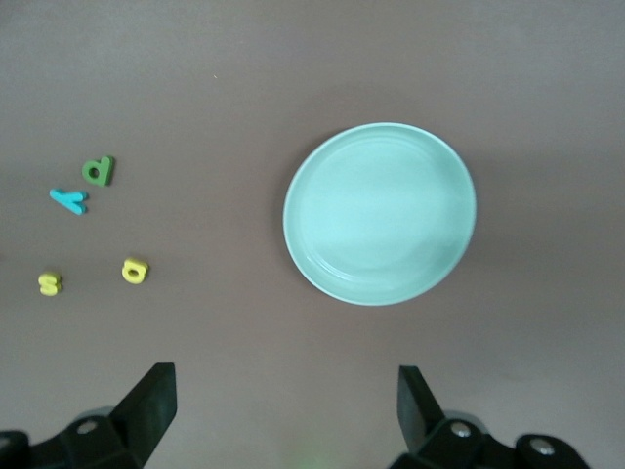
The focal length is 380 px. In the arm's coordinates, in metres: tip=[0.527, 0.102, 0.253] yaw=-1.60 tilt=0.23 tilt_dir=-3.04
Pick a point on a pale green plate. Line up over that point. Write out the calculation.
Pale green plate: pixel (380, 213)
Going straight down, the gripper lands at: (294, 215)
Offset right in the picture ≈ 0.092 m
Offset up in the picture ≈ -0.003 m
Picture right, in the arm's axes = (cos(yaw), sin(yaw)) = (cos(-1.60), sin(-1.60)) = (-0.029, -1.000)
Picture up, in the arm's axes = (-sin(yaw), cos(yaw)) = (1.000, -0.029)
Move = offset right × picture right + offset up × picture up = 0.092 × (-0.029, -1.000) + (-0.003) × (1.000, -0.029) = (-0.006, -0.092) m
Target = tip + move = (0.527, 0.102) + (-0.006, -0.092) = (0.521, 0.010) m
Distance to move = √((-0.006)² + (-0.092)²) = 0.092 m
Lined up to begin with (within 0.02 m)? 0.092 ≥ 0.02, so no
